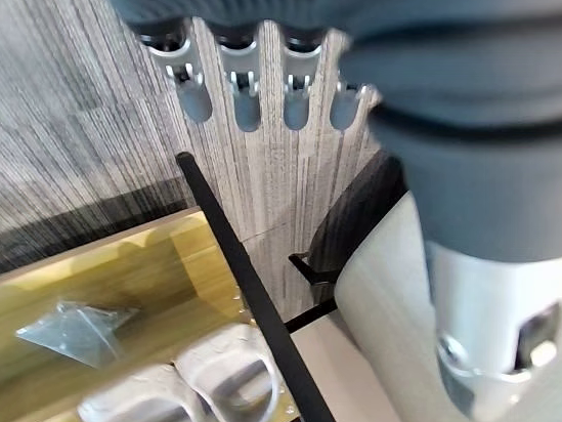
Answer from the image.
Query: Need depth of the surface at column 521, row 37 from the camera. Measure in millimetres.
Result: Estimated at 46 mm.
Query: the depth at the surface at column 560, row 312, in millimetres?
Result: Maybe 73 mm.
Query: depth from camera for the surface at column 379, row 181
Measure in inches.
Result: The surface at column 379, row 181 sits about 35.8 in away.
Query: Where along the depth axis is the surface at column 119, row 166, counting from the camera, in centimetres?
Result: Maybe 51.1 cm.
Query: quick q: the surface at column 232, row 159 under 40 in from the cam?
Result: yes
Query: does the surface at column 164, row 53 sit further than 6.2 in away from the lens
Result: no
